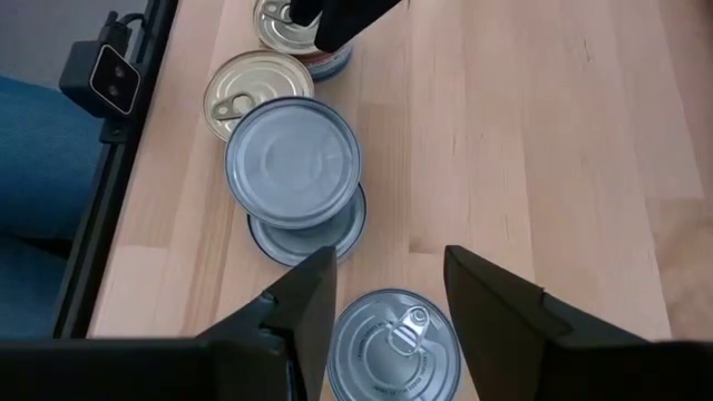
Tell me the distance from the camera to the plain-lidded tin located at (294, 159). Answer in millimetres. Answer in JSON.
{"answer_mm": 230}
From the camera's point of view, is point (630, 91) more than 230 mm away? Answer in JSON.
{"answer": true}
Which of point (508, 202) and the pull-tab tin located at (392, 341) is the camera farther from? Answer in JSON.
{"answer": "point (508, 202)"}
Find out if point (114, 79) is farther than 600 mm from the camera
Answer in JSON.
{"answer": false}
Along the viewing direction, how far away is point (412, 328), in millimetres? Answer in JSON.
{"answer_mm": 237}
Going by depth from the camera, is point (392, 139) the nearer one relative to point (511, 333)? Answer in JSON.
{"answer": false}
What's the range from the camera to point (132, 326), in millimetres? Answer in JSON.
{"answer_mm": 269}
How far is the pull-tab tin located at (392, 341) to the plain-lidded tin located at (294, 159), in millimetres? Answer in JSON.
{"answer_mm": 133}
